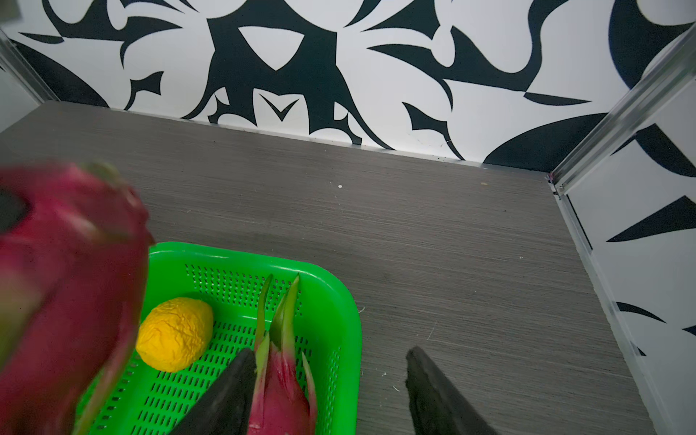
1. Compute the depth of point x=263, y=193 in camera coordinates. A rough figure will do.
Approximately 44 cm
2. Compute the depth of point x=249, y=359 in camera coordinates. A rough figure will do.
Approximately 9 cm
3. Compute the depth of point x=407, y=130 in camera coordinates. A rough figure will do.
Approximately 50 cm
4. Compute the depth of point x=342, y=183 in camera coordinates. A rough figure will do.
Approximately 45 cm
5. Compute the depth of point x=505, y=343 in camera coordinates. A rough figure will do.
Approximately 31 cm
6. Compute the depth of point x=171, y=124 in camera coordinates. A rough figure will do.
Approximately 54 cm
